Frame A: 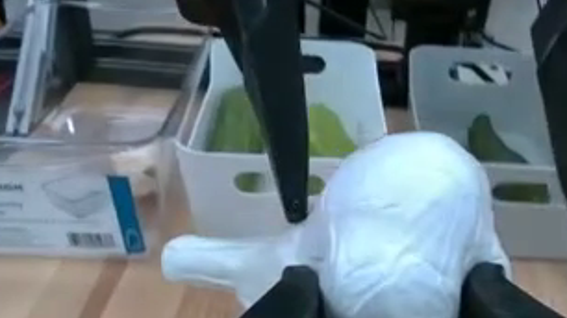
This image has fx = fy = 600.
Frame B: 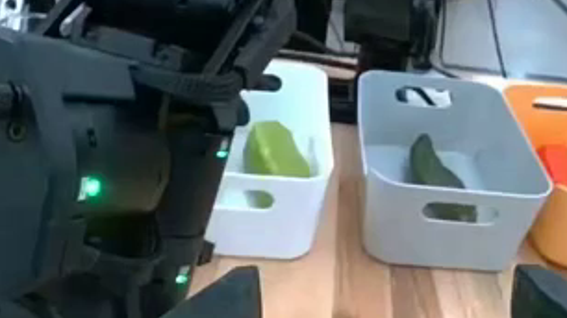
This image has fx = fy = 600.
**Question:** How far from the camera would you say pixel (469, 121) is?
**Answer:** 0.583 m

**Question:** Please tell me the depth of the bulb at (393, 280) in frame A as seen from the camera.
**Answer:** 0.088 m

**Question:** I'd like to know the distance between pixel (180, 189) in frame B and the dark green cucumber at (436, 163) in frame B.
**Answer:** 0.361 m

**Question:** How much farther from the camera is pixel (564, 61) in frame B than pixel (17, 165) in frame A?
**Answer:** 2.990 m

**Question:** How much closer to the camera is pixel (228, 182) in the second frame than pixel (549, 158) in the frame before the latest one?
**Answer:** 0.096 m

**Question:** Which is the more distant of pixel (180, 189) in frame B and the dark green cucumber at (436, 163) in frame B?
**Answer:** the dark green cucumber at (436, 163) in frame B

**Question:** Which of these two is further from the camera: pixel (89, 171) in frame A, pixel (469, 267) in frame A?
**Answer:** pixel (89, 171) in frame A

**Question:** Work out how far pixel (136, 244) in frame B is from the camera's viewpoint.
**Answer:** 0.215 m

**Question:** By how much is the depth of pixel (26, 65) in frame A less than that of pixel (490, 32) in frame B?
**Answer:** 3.113 m

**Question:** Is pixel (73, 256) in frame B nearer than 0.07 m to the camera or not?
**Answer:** no

